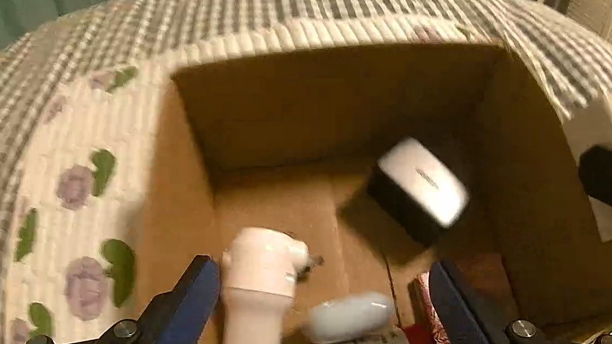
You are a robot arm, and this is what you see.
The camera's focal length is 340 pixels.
Moving the open cardboard box at column 544, row 160 over to the pale blue oval case at column 350, row 315 requires a horizontal shift in the frame to the left.
direction to move the open cardboard box at column 544, row 160 to reach the black-and-white box at column 418, row 190, left or right: left
The way the open cardboard box at column 544, row 160 must go, vertically in the frame, to land at the pale blue oval case at column 350, row 315 is down.
In this shot, the vertical image direction of the black-and-white box at column 418, row 190 with respect to the pale blue oval case at column 350, row 315 is up.
